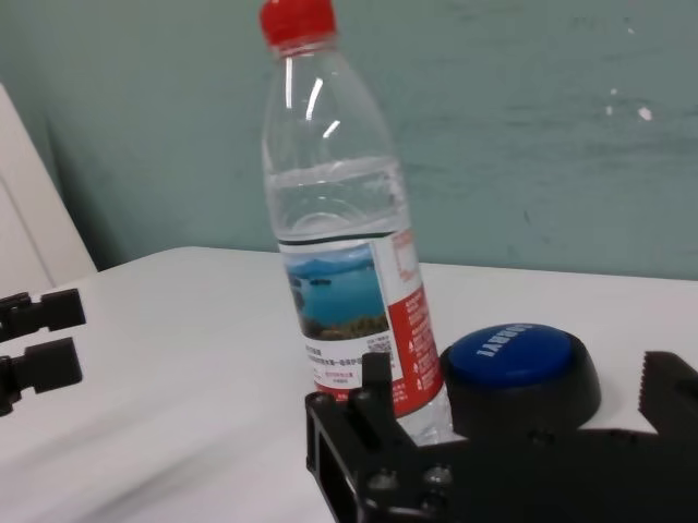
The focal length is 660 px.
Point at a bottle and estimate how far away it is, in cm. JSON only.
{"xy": [333, 177], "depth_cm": 28.1}
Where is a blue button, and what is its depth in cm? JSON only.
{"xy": [515, 354], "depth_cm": 34.4}
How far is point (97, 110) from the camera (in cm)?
109.7
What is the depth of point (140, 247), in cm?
118.4
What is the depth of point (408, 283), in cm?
29.8
